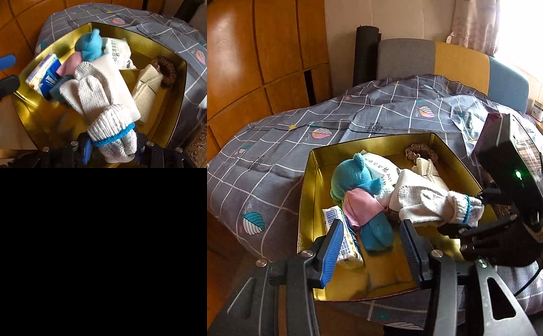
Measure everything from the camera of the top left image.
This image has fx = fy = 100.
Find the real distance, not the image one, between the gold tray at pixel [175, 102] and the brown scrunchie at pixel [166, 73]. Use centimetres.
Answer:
Around 8.0 centimetres.
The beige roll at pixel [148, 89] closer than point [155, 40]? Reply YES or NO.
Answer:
YES.
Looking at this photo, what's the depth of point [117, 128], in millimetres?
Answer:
Around 76 millimetres.
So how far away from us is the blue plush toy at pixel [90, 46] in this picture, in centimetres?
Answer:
Around 16.3 centimetres.
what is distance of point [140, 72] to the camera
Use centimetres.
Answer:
Around 17.4 centimetres.
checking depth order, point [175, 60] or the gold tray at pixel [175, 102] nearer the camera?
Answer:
The gold tray at pixel [175, 102].
